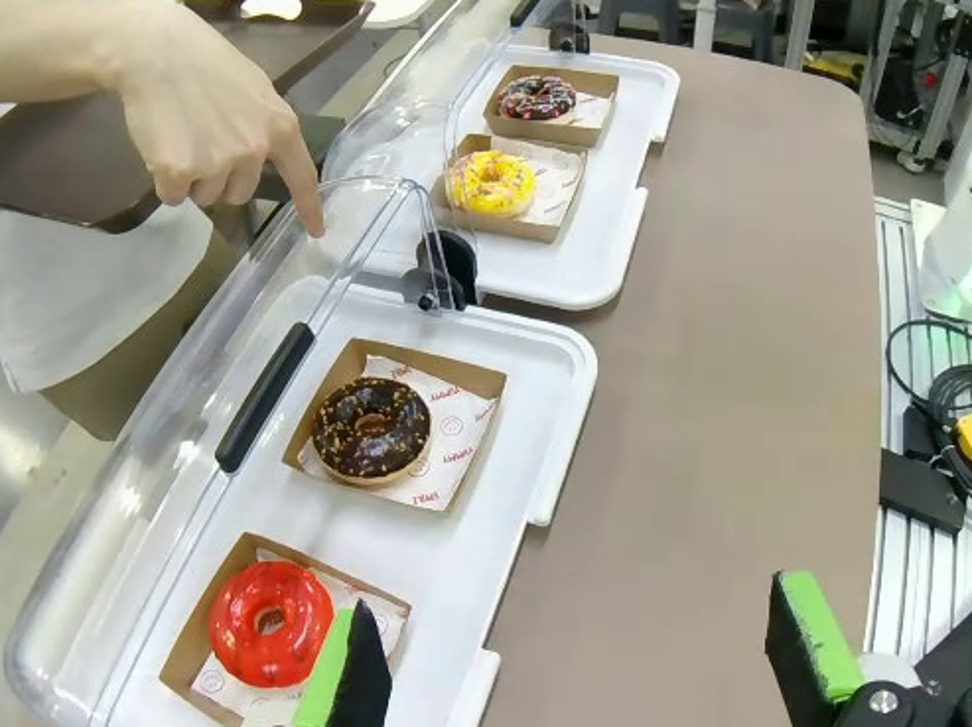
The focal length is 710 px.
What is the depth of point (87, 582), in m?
0.341
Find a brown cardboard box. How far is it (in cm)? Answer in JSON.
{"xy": [588, 81], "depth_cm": 83.7}
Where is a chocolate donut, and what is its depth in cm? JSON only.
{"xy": [369, 434], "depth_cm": 53.2}
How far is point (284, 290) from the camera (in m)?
0.420
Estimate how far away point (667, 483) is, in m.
0.542
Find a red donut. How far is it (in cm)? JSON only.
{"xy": [273, 611], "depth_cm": 45.7}
